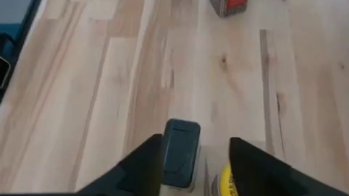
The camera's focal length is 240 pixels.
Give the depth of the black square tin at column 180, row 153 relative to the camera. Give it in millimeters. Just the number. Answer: 198
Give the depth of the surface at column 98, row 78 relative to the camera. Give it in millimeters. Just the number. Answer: 334
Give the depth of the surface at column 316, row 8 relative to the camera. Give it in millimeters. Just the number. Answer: 348
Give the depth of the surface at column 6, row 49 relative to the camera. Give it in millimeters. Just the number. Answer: 350
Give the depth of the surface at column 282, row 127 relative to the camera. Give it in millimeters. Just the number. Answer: 280
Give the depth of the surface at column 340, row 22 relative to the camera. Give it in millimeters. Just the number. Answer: 333
